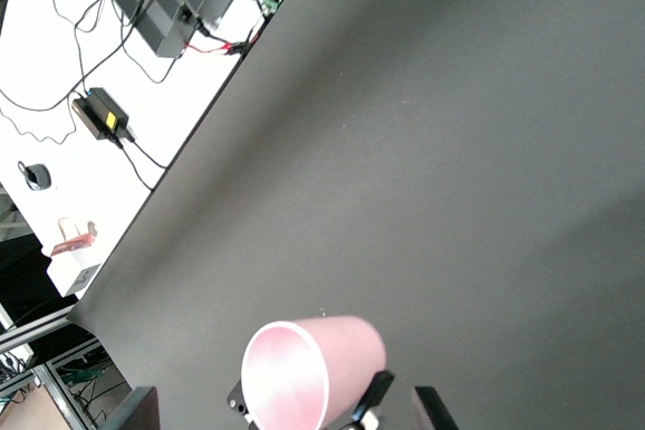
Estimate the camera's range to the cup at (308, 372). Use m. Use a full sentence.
The cup at (308, 372) has a depth from the camera of 0.346m.

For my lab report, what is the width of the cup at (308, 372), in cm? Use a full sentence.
The cup at (308, 372) has a width of 8.3cm.

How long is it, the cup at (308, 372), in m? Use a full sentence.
End to end, the cup at (308, 372) spans about 0.118m.

